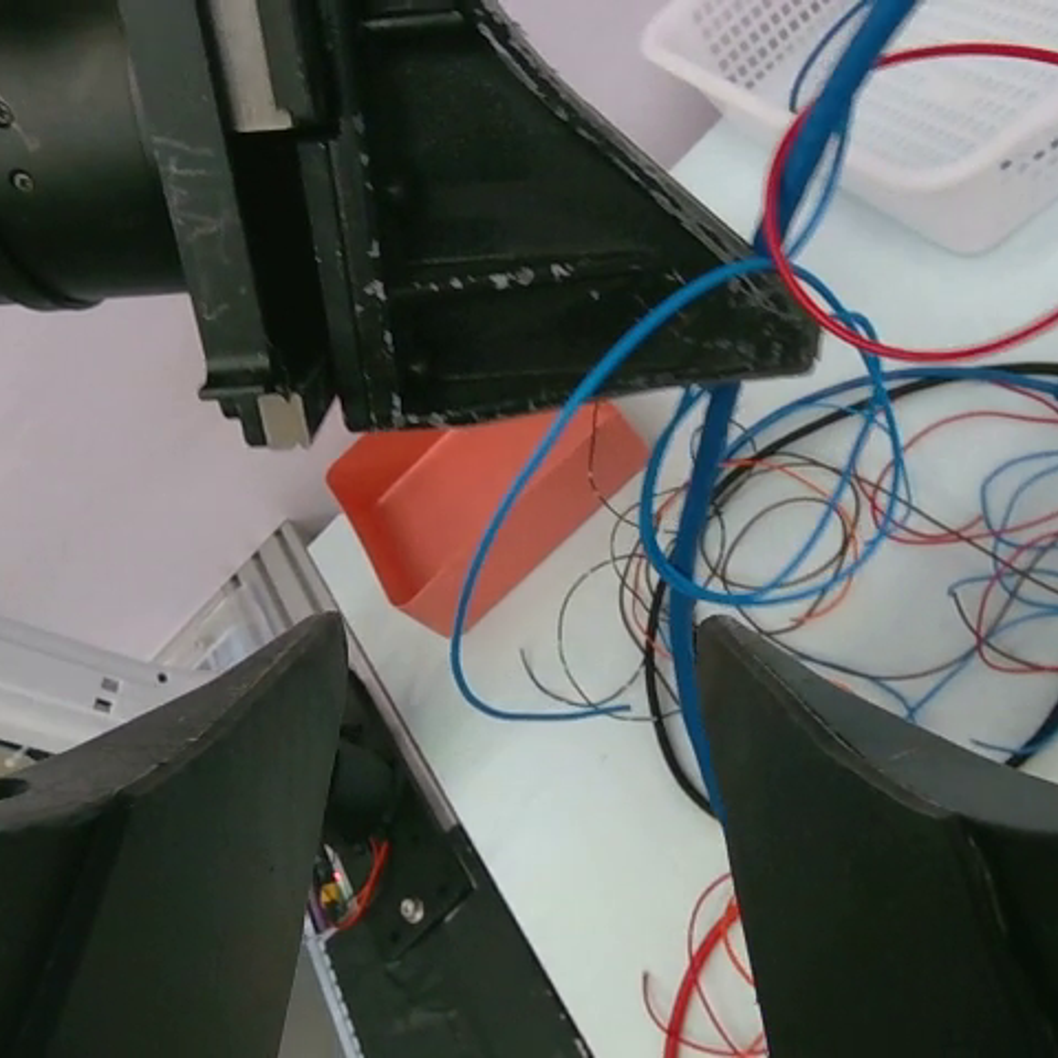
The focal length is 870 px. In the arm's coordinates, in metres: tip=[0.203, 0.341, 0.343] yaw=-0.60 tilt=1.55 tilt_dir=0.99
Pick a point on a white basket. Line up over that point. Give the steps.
White basket: pixel (984, 164)
Going straight down, the gripper lands at: (936, 961)
Error right in the image: about 0.140 m
Error up in the image: about 0.328 m
Image right, in the arm's axes = (cos(yaw), sin(yaw)) = (cos(-0.60), sin(-0.60)) = (0.825, -0.565)
Image up, in the arm's axes = (-sin(yaw), cos(yaw)) = (0.565, 0.825)
Move = error right * image right + error up * image up = 0.140 * (0.825, -0.565) + 0.328 * (0.565, 0.825) = (0.301, 0.192) m
Target = tip + move = (0.203, 0.341) + (0.301, 0.192) = (0.504, 0.533) m
Length of the move = sqrt(0.301^2 + 0.192^2) = 0.357 m
Lined up to begin with (within 0.02 m)? 0.357 >= 0.02, so no
